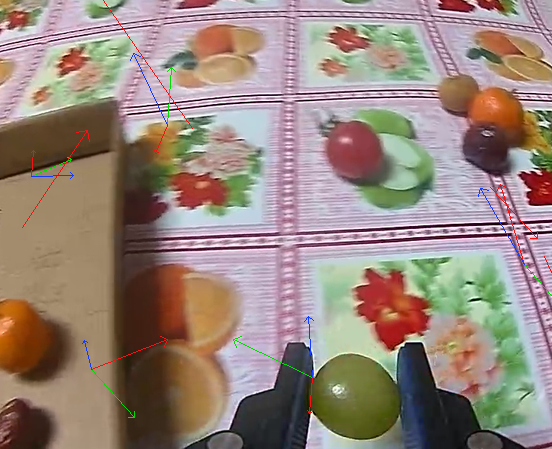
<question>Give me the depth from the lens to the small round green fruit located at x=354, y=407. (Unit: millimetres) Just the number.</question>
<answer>106</answer>
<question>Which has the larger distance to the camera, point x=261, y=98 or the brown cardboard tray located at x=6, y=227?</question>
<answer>point x=261, y=98</answer>
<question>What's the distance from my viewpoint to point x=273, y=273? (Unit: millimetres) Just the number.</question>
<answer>221</answer>
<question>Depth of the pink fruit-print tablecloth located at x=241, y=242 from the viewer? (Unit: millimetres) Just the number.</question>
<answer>235</answer>
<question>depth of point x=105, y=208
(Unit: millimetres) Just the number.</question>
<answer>256</answer>
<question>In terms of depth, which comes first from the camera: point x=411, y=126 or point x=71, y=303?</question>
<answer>point x=71, y=303</answer>
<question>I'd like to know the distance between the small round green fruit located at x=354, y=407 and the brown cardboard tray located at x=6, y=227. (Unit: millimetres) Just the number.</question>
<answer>244</answer>
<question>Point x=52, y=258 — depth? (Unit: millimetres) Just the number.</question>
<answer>234</answer>
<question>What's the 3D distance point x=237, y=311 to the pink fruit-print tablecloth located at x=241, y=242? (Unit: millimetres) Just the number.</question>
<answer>40</answer>
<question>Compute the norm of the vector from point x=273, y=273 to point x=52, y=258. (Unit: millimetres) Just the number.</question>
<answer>125</answer>
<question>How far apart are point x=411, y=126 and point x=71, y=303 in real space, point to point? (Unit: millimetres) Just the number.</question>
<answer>227</answer>
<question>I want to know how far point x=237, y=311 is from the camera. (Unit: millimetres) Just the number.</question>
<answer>209</answer>
